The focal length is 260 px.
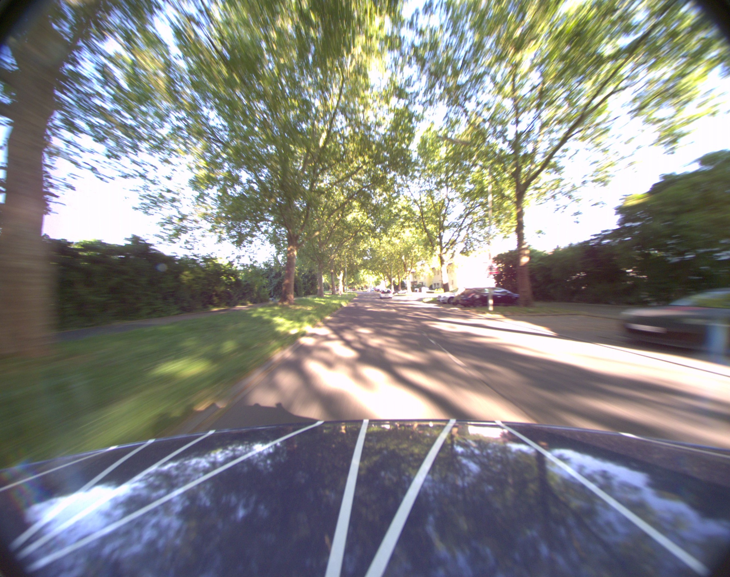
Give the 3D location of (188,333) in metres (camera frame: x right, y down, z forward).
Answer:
(-5.91, 1.41, 8.52)

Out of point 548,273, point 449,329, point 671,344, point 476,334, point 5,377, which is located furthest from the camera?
point 548,273

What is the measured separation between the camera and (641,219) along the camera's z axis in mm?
12202

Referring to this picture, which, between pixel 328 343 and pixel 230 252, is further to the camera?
pixel 230 252

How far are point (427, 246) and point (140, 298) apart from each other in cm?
3192

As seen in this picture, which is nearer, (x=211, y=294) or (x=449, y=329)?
(x=449, y=329)

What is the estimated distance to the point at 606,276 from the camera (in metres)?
16.6

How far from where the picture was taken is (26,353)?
4513 mm

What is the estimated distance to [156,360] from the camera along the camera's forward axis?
17.8 ft

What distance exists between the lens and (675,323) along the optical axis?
542cm

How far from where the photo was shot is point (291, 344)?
7.48 metres

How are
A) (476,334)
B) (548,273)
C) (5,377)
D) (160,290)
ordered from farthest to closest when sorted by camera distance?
(548,273), (160,290), (476,334), (5,377)

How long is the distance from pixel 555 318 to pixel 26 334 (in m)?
16.5

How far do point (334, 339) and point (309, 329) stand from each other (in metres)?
2.04

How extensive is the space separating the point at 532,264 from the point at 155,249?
2607cm

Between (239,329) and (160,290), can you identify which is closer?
(239,329)

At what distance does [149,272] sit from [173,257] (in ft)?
6.70

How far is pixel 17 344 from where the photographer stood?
4.45 metres

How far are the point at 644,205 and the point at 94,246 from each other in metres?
25.8

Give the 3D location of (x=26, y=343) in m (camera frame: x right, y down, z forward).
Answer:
(-5.98, 0.91, 4.51)

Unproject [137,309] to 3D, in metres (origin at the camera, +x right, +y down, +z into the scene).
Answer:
(-11.50, 0.90, 12.89)

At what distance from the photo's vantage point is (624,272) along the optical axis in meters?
15.4

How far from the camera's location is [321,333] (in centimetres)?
952
